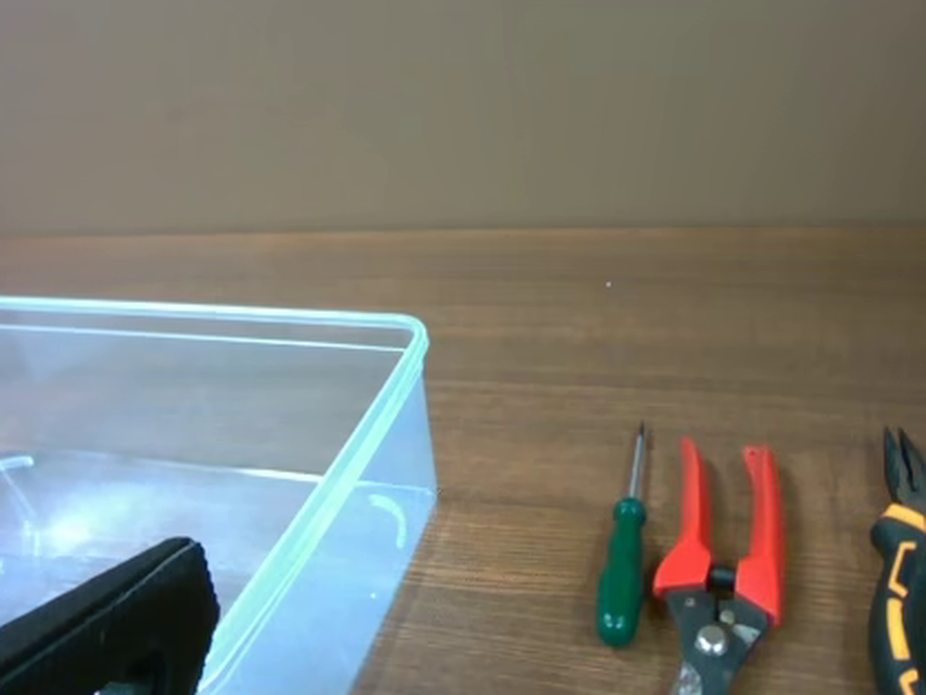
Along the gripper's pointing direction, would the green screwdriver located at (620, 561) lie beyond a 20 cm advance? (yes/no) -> No.
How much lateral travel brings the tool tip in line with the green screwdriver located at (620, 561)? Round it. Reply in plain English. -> To line the gripper up with the green screwdriver located at (620, 561), it needs to move 2 cm to the right.
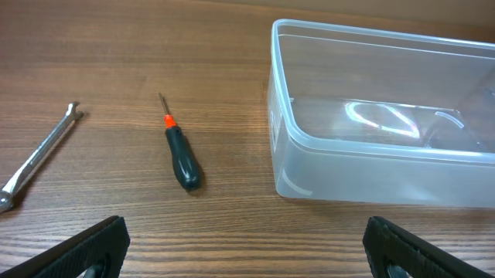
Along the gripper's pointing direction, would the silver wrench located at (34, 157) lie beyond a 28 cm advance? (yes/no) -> No.
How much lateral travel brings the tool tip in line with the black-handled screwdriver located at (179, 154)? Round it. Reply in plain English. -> To line the gripper up with the black-handled screwdriver located at (179, 154), it needs to move 7 cm to the left.
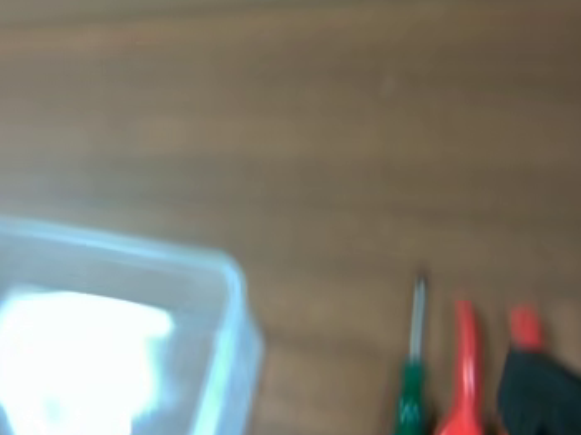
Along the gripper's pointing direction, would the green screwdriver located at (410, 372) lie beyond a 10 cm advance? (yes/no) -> Yes.
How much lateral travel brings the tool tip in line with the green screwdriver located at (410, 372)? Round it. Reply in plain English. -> To line the gripper up with the green screwdriver located at (410, 372), it needs to move 10 cm to the right.
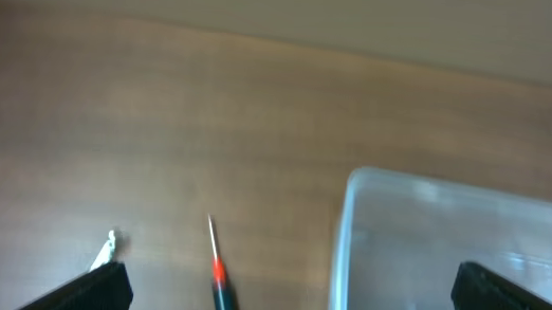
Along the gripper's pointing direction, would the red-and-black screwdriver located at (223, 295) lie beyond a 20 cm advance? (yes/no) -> No.
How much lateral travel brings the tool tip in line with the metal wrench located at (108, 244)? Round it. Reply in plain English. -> To line the gripper up with the metal wrench located at (108, 244), it needs to move 19 cm to the left.
